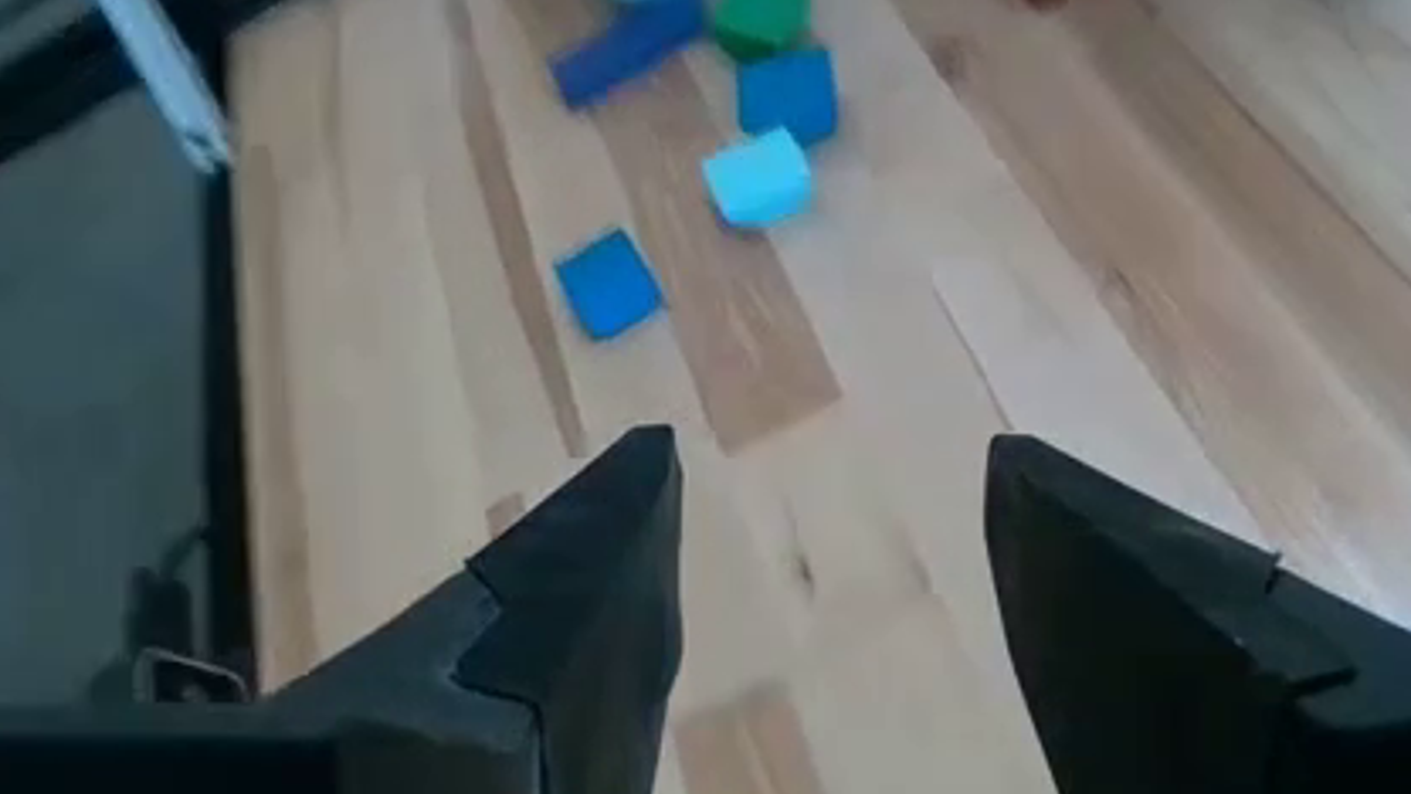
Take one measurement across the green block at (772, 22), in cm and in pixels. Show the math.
Physical size ≈ 4.0 cm
Endpoints: (713, 22), (808, 22)
Size in pixels = 808 - 713 = 95 px
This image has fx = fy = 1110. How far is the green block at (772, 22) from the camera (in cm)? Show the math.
Depth = focal length * physical size / size in pixels = 1110 * 4.0 / 95 = 46.7 cm
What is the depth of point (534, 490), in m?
0.390
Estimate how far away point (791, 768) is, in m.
0.309
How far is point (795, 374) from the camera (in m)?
0.379
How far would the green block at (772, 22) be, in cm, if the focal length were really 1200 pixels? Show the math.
Depth = focal length * physical size / size in pixels = 1200 * 4.0 / 95 = 50.5 cm
